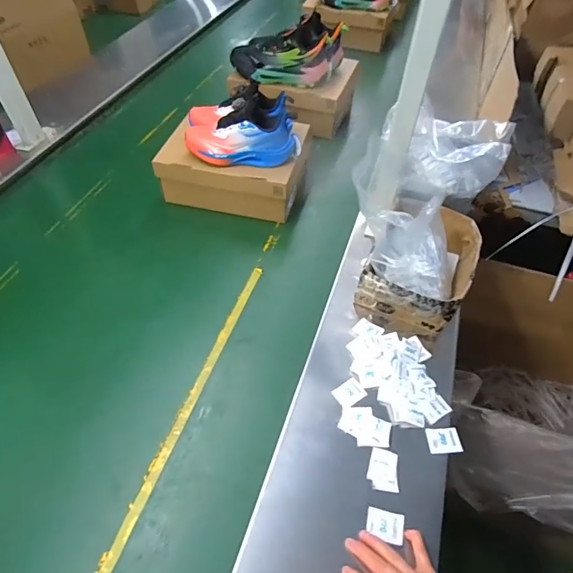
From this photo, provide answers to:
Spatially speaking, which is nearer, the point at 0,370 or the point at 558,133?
the point at 0,370

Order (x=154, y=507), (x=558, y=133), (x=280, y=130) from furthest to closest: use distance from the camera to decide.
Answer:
1. (x=558, y=133)
2. (x=280, y=130)
3. (x=154, y=507)

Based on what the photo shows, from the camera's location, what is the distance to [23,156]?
1.019 metres

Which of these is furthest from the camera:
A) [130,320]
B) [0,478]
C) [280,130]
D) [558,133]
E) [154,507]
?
[558,133]

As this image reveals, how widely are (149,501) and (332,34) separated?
3.618 feet

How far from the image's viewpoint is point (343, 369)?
660 millimetres

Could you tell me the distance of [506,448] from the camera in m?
0.782

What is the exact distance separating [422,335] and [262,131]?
19.44 inches

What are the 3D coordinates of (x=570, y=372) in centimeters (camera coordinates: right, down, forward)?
(94.3, 28.5, 134.5)

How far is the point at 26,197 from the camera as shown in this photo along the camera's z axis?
3.151 feet

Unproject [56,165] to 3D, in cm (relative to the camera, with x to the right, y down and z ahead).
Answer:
(-59.6, -31.3, 104.8)

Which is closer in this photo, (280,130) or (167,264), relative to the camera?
(280,130)

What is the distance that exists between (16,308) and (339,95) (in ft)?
3.020

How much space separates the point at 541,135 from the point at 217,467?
115.5cm

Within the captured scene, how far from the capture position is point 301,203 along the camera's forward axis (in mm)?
980

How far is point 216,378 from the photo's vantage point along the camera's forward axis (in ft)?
2.223

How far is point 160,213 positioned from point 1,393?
489 millimetres

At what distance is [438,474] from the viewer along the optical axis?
570 millimetres

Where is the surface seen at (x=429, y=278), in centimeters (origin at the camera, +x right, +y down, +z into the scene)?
(25.3, -1.5, 71.6)

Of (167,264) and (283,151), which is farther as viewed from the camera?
(167,264)

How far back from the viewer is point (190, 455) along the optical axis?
60.3cm

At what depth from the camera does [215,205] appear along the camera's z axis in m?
0.937

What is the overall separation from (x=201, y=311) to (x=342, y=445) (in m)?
0.509
